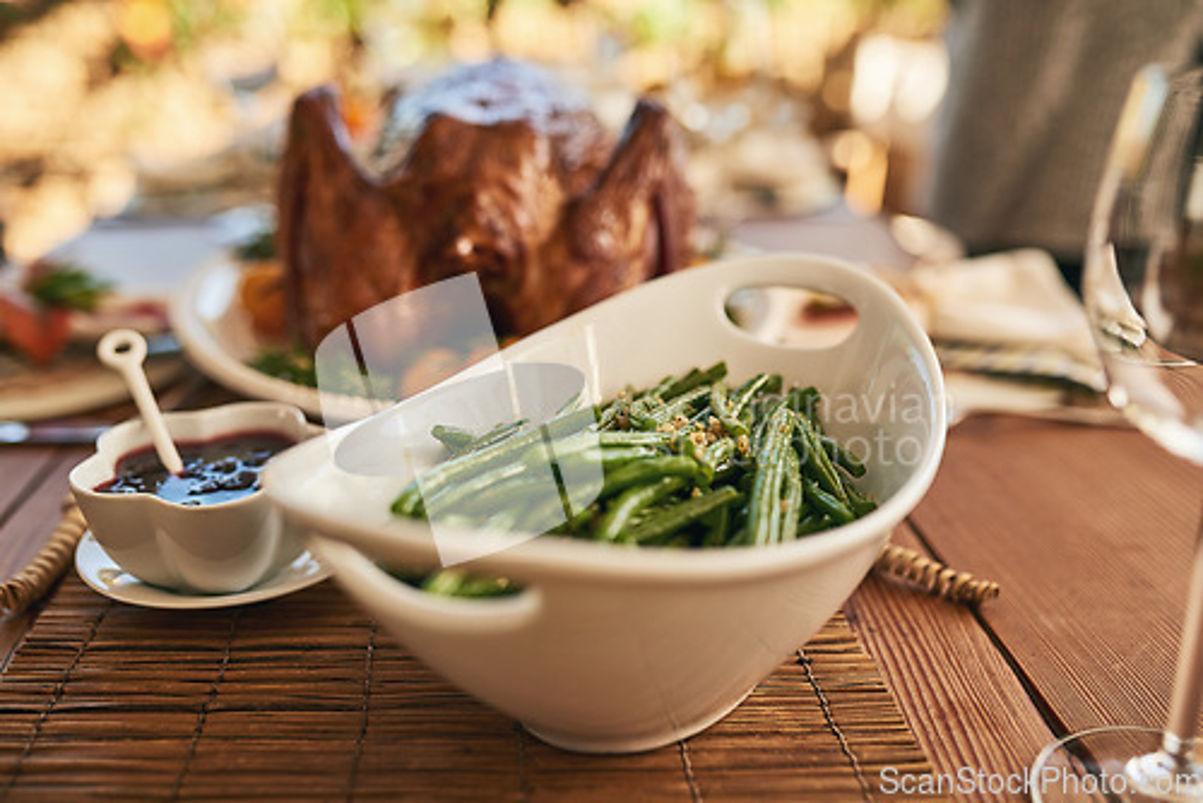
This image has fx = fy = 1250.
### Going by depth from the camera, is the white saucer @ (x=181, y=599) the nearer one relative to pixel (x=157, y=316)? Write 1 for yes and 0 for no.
1

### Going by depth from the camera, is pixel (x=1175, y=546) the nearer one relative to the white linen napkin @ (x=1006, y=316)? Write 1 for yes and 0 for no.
1

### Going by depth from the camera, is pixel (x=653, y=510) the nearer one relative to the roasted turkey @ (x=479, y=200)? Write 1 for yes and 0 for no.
1

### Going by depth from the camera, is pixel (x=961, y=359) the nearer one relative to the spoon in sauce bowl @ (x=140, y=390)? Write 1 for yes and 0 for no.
0

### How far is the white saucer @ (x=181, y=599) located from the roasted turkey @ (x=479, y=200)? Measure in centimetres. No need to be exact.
32 cm.

